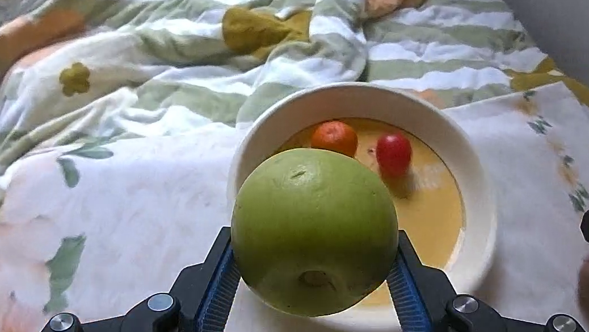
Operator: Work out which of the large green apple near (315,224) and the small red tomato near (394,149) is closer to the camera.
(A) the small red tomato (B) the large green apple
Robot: B
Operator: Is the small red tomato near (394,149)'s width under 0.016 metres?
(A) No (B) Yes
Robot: A
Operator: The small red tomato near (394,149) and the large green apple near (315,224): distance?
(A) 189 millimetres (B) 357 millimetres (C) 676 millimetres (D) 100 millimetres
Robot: A
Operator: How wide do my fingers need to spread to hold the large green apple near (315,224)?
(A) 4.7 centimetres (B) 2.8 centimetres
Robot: A
